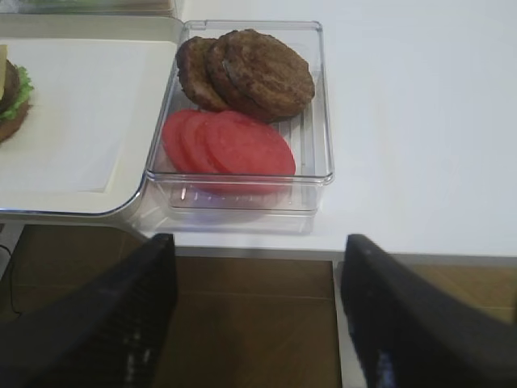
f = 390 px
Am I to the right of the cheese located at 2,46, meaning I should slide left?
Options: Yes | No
Yes
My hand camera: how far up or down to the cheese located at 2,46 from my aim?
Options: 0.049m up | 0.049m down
0.049m up
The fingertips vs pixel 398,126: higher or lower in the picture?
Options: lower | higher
lower
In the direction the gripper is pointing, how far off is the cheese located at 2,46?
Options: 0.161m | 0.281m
0.281m
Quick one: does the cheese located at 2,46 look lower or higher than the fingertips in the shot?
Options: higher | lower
higher
